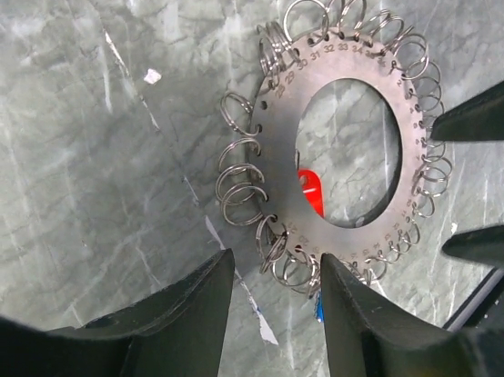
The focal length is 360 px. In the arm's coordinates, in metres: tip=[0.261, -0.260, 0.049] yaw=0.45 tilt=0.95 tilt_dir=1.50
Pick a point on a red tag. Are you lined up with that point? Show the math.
Red tag: at (310, 181)
Spot straight below the gripper: (236, 246)
Offset right in the picture ≈ 0.042 m
Offset up in the picture ≈ 0.033 m
Picture right, in the arm's axes = (cos(yaw), sin(yaw)) = (cos(0.45), sin(0.45)) = (0.900, 0.435)
Picture up, in the arm's axes = (-sin(yaw), cos(yaw)) = (-0.435, 0.900)
Move = offset right · picture right + offset up · picture up = 0.042 · (0.900, 0.435) + 0.033 · (-0.435, 0.900) = (0.023, 0.048) m
Goal = tip + move = (0.261, -0.260) + (0.023, 0.048) = (0.284, -0.212) m
Distance to move = √(0.023² + 0.048²) = 0.053 m
Lined up (within 0.02 m)? 0.053 ≥ 0.02, so no
